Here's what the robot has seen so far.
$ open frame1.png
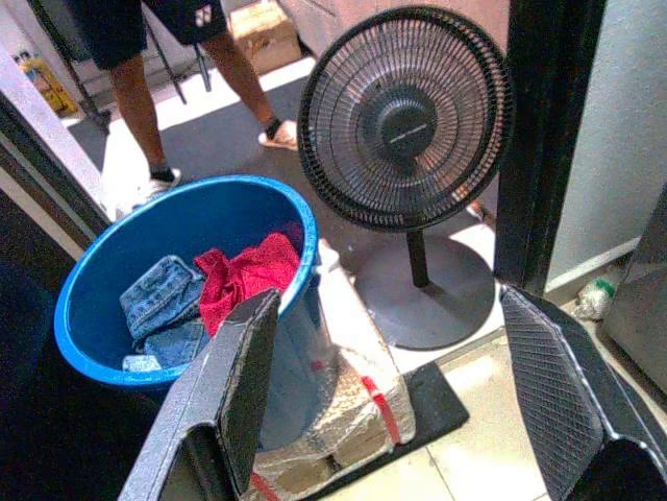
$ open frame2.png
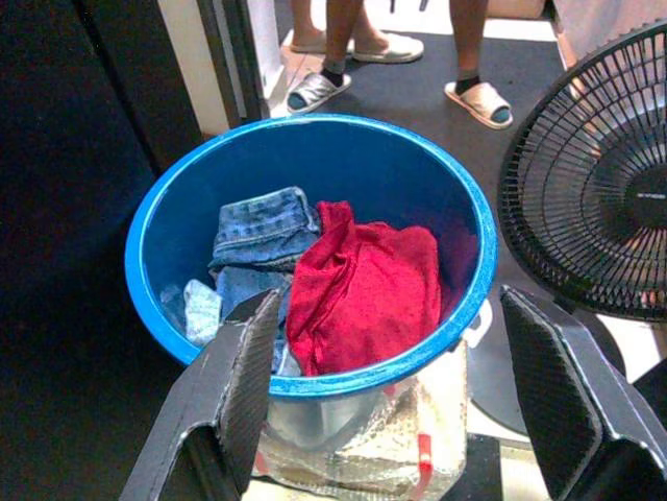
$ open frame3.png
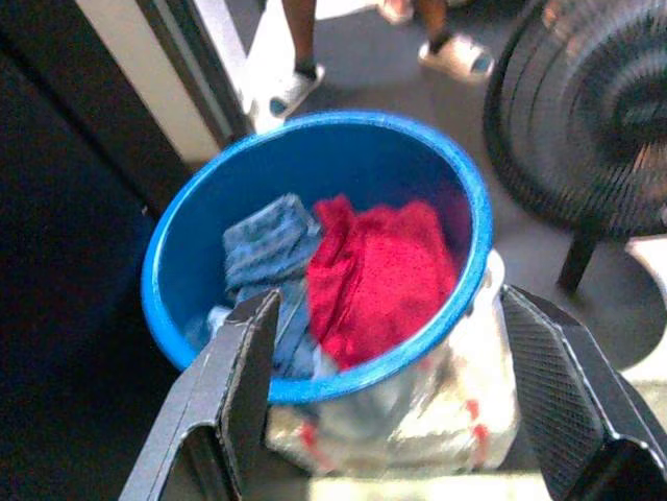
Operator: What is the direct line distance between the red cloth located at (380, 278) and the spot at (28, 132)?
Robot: 338 mm
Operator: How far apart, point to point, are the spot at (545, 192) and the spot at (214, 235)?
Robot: 405 mm
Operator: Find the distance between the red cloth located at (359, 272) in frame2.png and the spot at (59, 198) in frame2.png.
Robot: 291 mm
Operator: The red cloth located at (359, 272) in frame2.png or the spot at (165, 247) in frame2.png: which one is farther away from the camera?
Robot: the red cloth located at (359, 272) in frame2.png
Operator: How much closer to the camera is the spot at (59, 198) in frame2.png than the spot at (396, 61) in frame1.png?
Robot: 307 mm
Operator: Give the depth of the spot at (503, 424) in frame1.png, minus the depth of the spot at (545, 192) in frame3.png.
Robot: 290 mm
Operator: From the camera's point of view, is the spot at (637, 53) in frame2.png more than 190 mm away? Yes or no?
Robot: yes
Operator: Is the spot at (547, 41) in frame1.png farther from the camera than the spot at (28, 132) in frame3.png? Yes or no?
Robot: yes
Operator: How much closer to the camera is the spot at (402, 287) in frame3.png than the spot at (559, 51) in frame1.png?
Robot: 123 mm
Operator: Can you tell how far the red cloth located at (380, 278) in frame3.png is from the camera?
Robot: 479 mm
